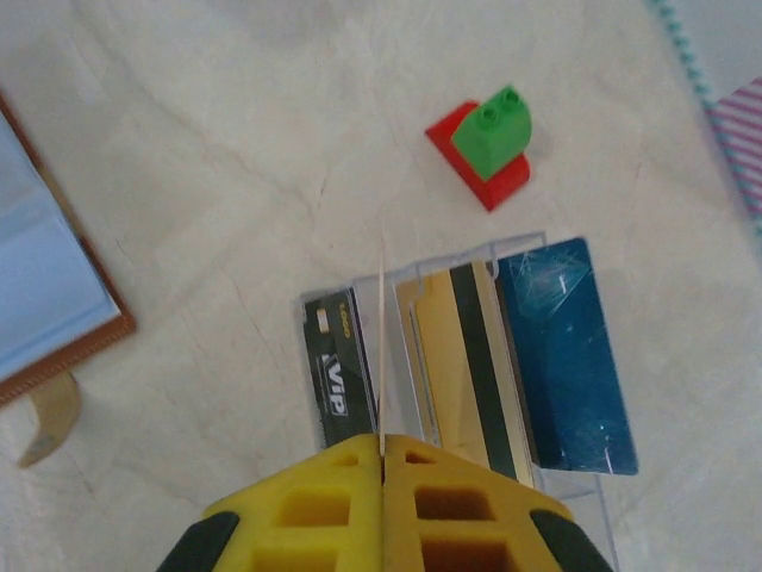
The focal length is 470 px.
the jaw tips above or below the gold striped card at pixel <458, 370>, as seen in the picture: below
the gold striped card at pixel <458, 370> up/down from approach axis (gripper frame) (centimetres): down 4.5
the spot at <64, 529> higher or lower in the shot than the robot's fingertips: lower
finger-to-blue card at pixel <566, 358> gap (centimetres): 10.6
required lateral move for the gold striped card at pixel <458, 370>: right
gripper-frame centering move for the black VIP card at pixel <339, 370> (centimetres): left 1.9 / down 6.3
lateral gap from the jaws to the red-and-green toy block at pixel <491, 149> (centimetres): right 5.8
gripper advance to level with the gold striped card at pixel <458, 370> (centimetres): 9.2
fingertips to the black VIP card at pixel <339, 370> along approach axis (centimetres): 11.8
